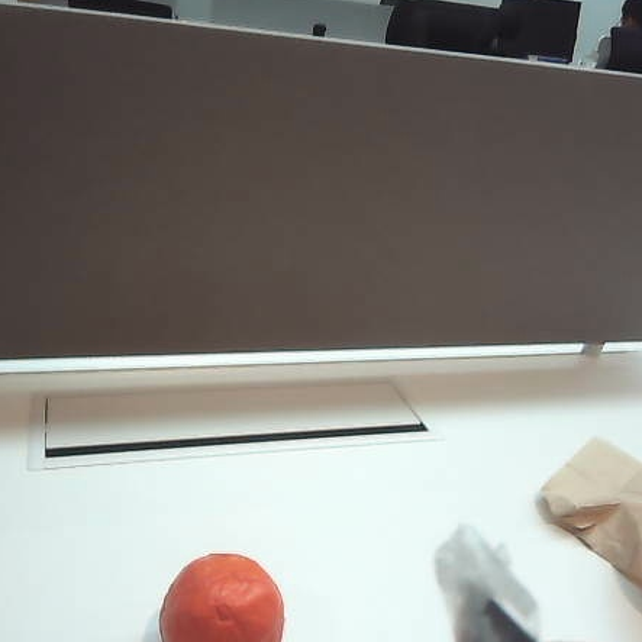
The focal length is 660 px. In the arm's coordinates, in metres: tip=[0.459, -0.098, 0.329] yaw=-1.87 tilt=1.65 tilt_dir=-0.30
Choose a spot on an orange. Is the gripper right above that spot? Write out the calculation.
Orange: at (222, 619)
Spot straight below the gripper: below the image
Error right in the image ≈ 0.004 m
Error up in the image ≈ 0.201 m
Image right, in the arm's axes = (cos(yaw), sin(yaw)) = (cos(-1.87), sin(-1.87)) = (-0.295, -0.956)
Image up, in the arm's axes = (-sin(yaw), cos(yaw)) = (0.956, -0.295)
Move = error right · image right + error up · image up = 0.004 · (-0.295, -0.956) + 0.201 · (0.956, -0.295) = (0.191, -0.063) m
Goal = tip + move = (0.459, -0.098) + (0.191, -0.063) = (0.650, -0.161) m
Distance to move = √(0.191² + (-0.063)²) = 0.201 m
Lined up (within 0.02 m)? 0.201 ≥ 0.02, so no
